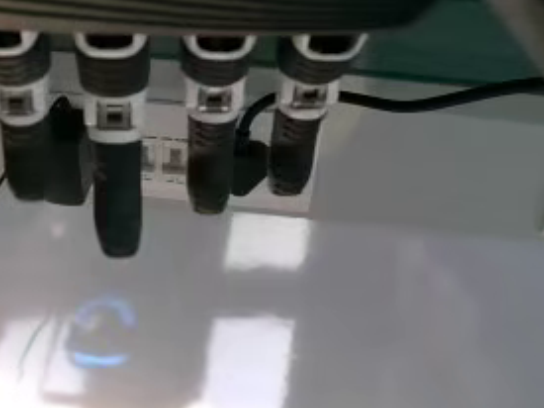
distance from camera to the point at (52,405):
486mm
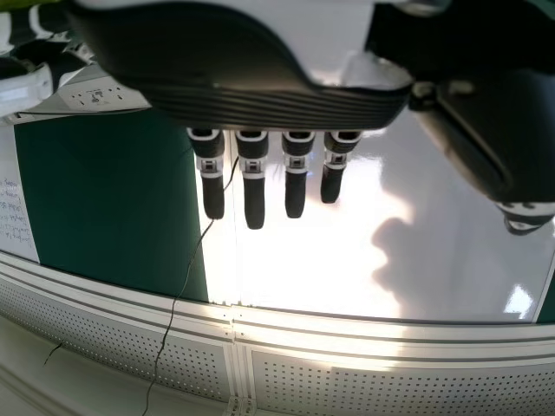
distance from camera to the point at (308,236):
551mm
